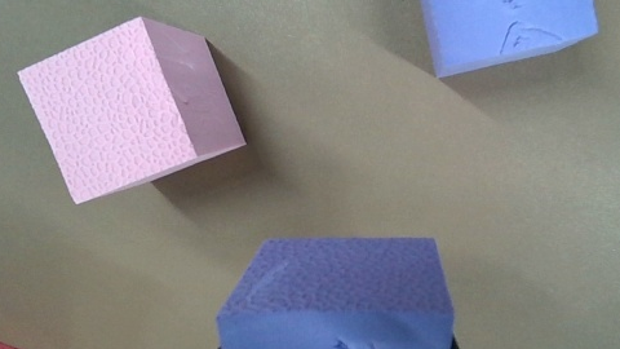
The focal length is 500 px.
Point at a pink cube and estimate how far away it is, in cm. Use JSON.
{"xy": [124, 107], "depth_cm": 20.4}
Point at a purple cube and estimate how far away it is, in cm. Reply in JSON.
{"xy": [339, 347], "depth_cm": 12.6}
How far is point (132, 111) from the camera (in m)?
0.204
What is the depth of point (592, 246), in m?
0.258
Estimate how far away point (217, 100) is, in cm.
24.9
